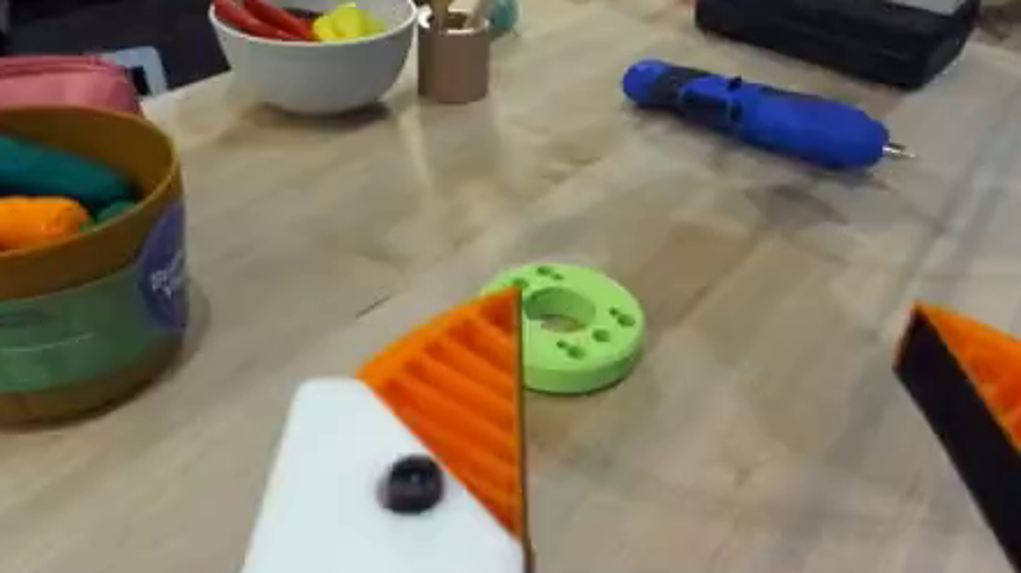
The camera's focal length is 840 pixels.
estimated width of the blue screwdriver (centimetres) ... 4
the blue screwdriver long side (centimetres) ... 23
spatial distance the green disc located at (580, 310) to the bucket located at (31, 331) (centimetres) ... 26
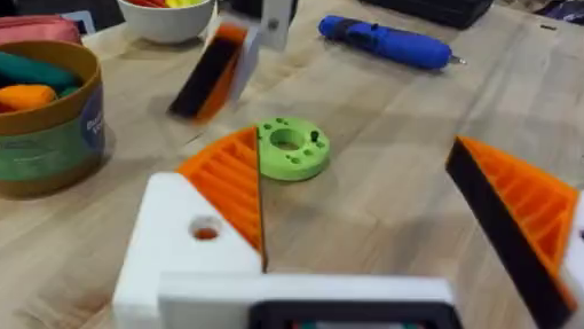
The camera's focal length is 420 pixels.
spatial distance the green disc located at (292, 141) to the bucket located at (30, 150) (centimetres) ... 25
